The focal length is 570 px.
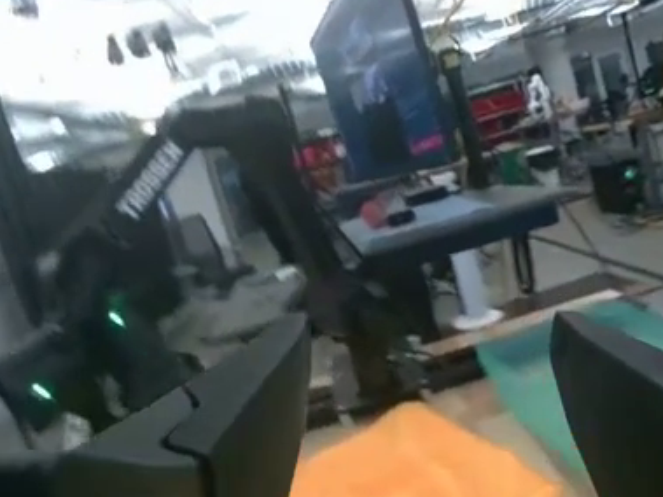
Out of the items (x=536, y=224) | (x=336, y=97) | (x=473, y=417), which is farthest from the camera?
(x=336, y=97)

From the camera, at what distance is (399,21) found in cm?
103.9

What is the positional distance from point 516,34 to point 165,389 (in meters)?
4.84

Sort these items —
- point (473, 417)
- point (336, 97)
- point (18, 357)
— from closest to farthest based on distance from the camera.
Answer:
1. point (18, 357)
2. point (473, 417)
3. point (336, 97)

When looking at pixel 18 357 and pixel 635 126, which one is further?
pixel 635 126

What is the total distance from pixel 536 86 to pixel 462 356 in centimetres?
449.5

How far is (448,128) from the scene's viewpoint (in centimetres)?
98.8

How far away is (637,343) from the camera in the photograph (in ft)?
0.28

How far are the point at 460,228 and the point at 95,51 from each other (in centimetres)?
419.4

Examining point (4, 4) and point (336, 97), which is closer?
point (336, 97)

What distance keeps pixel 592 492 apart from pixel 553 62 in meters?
4.87

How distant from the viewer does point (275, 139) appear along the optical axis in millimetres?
652

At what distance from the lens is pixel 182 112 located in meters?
0.60

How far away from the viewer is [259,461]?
0.07 meters

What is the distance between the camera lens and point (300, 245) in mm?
701

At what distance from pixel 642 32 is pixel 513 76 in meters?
1.15

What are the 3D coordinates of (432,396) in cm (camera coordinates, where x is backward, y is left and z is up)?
(-73.1, -13.3, -19.1)

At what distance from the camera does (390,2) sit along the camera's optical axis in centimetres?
105.2

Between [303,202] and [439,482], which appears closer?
[439,482]

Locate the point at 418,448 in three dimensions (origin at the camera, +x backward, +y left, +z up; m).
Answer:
(-0.583, -0.091, -0.207)

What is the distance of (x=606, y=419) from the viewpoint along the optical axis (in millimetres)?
84

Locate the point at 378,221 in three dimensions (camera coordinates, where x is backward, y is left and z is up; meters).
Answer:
(-1.337, -0.114, 0.064)

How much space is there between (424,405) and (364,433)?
83 millimetres
